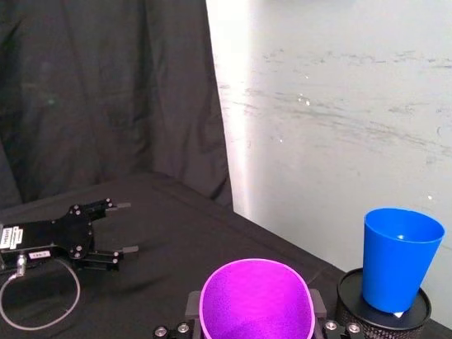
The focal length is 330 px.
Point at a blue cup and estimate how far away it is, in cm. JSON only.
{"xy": [397, 284], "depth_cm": 27.7}
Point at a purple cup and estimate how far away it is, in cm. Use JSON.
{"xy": [257, 317], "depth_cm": 17.8}
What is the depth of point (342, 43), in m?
0.678
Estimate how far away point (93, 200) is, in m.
0.758
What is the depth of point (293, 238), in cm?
99.4
